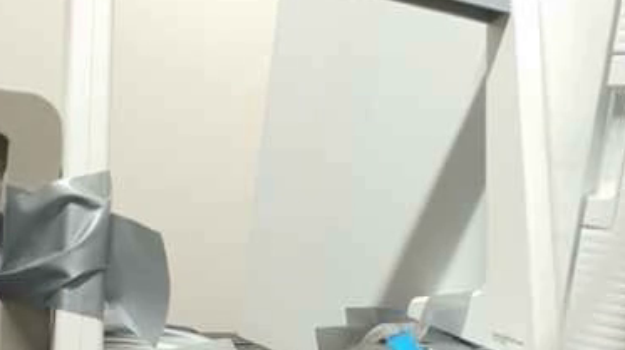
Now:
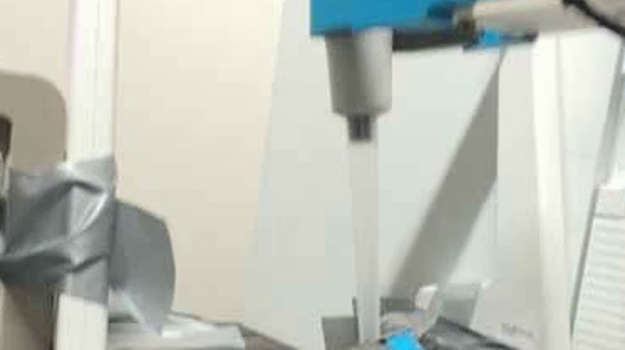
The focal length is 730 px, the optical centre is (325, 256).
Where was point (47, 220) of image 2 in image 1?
[44, 235]
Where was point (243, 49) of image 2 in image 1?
[237, 61]
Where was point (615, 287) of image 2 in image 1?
[604, 296]
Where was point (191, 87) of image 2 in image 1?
[186, 100]
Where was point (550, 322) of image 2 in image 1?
[540, 330]
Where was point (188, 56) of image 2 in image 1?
[182, 68]
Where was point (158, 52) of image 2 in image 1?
[152, 65]
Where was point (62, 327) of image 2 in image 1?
[59, 340]
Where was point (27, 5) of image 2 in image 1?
[22, 20]
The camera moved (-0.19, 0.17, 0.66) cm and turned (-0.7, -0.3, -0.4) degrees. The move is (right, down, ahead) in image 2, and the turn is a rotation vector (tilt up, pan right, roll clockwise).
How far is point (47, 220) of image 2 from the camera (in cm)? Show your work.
Match in image 1: (44, 235)
Lens distortion: small
Without the rotation = (44, 235) rotated by (0.7, 0.3, 0.4) degrees = (48, 224)
Shift in y = 224 − 220 = 4 px, too small to triangulate
Depth ≈ 31.7 cm
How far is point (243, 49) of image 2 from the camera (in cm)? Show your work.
Match in image 1: (237, 61)
Lens distortion: small
Without the rotation = (237, 61) rotated by (0.7, 0.3, 0.4) degrees = (242, 51)
Shift in y = 51 − 49 = 2 px, too small to triangulate
Depth ≈ 118.6 cm
